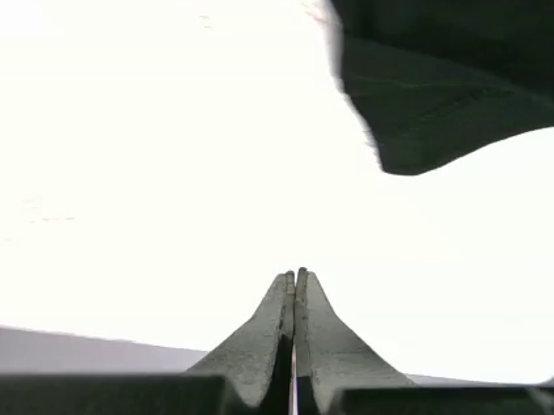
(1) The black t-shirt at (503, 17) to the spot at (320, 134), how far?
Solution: 7.5cm
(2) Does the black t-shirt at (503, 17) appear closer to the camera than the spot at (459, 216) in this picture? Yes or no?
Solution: yes
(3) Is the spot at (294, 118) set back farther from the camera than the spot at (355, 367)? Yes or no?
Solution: yes
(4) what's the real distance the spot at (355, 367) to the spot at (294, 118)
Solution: 12.7cm
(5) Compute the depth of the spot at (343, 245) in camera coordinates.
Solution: 24.6cm
